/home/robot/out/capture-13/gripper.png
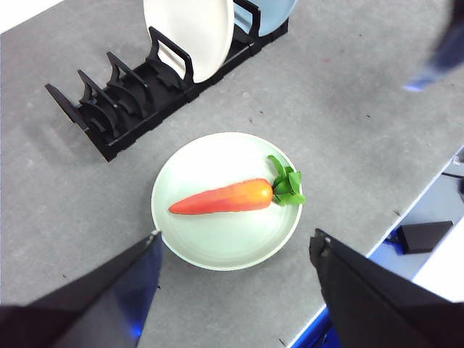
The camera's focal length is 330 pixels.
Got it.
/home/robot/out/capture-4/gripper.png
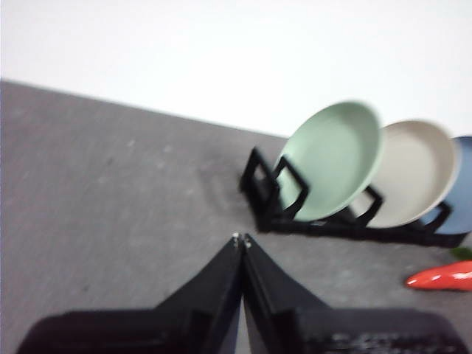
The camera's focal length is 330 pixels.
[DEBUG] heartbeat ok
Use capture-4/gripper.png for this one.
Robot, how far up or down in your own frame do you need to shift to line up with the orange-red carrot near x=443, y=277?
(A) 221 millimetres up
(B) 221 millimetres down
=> (B) 221 millimetres down
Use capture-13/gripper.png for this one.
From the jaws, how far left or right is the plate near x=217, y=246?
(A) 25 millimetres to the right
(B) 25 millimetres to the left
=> (B) 25 millimetres to the left
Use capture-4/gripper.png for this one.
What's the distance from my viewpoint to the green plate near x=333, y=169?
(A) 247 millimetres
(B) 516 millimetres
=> (B) 516 millimetres
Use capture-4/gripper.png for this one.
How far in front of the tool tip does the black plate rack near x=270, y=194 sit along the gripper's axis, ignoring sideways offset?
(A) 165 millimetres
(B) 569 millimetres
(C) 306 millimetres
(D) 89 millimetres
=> (C) 306 millimetres
